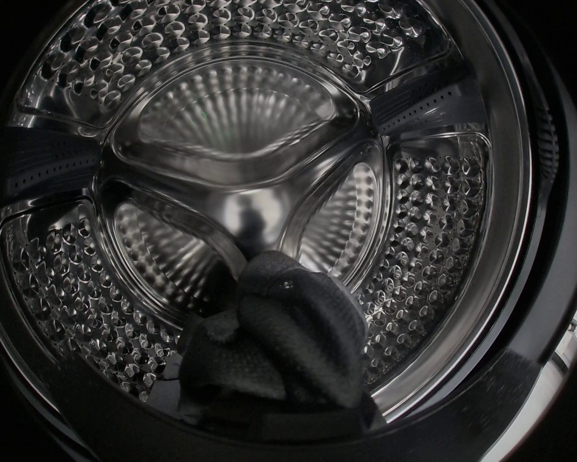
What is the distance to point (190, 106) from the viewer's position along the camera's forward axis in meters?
0.141

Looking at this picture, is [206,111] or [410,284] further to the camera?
[410,284]

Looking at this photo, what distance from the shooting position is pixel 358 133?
20.6cm

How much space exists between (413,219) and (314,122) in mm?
208

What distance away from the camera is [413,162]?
0.183m

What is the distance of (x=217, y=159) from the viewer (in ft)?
0.528

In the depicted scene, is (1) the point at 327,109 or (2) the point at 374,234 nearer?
(1) the point at 327,109

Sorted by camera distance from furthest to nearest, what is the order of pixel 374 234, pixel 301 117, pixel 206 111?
pixel 374 234, pixel 301 117, pixel 206 111

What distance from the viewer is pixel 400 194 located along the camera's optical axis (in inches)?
8.87

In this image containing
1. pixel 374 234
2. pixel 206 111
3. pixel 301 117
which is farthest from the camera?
pixel 374 234

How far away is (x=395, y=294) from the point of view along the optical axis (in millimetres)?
209

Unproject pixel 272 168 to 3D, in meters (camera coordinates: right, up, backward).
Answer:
(-0.018, 0.074, -0.178)

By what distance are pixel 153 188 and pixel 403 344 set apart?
1.298 feet

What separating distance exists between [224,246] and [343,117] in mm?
251

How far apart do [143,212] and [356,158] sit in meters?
0.320

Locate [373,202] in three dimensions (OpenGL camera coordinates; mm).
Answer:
(163, 53, -273)

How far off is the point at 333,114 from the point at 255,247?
0.222 m

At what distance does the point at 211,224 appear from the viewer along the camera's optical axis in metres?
0.178

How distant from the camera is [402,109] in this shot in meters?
0.124

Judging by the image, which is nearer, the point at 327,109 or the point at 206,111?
the point at 206,111

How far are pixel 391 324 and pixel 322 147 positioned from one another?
0.928 ft

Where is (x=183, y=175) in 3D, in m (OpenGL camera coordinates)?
(-0.122, 0.065, -0.157)

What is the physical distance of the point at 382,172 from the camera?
0.786 feet
